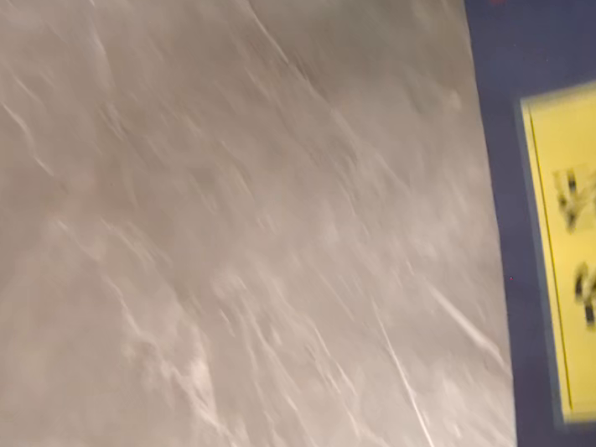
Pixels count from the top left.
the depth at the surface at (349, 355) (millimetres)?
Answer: ~211mm
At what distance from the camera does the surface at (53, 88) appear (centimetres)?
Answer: ~36.1cm
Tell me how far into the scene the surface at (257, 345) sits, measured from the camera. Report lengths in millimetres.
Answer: ~238mm
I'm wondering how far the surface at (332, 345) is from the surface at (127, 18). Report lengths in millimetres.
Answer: ~209mm
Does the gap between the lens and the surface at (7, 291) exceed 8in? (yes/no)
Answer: yes
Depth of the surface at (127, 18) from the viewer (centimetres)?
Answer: ~33.2cm
